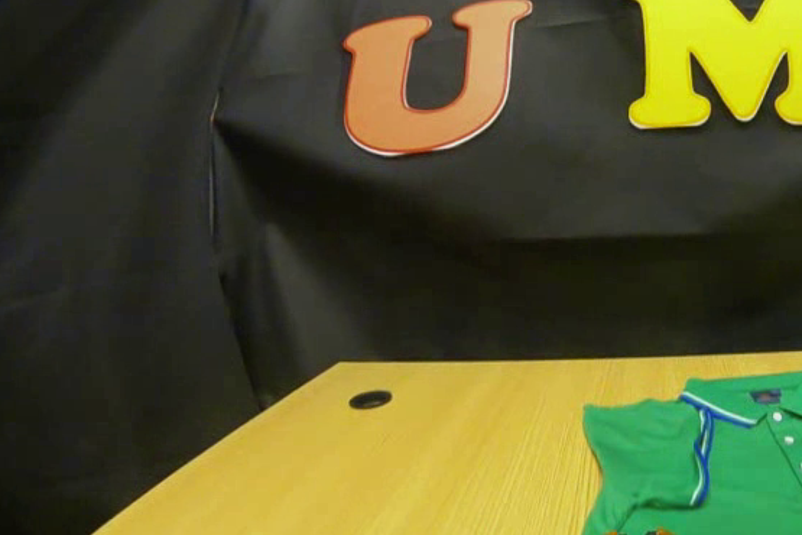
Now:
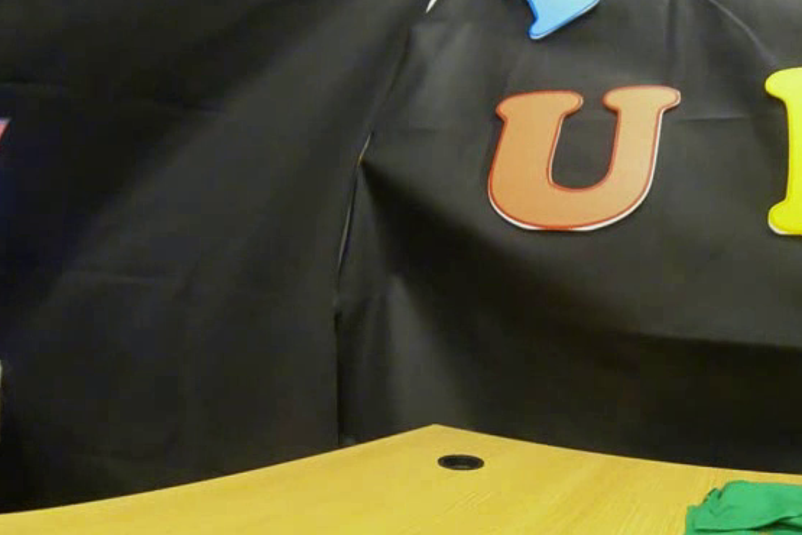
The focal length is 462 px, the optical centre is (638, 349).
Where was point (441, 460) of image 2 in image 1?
[353, 401]
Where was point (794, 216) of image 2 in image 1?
[653, 110]
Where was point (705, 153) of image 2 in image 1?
[562, 59]
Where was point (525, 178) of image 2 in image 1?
[380, 106]
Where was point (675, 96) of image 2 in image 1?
[527, 6]
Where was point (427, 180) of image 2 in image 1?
[281, 124]
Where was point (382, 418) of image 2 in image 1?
[289, 370]
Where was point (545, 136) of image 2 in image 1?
[396, 62]
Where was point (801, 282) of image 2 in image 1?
[667, 173]
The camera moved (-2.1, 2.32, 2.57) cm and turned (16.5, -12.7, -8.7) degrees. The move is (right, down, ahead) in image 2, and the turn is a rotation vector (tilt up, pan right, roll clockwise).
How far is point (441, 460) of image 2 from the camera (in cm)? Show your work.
In image 1: (353, 401)
Lens distortion: too large to triangulate
Estimated depth ~ 47.6 cm
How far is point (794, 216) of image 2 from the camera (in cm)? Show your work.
In image 1: (653, 110)
Lens distortion: too large to triangulate
Estimated depth ~ 57.2 cm
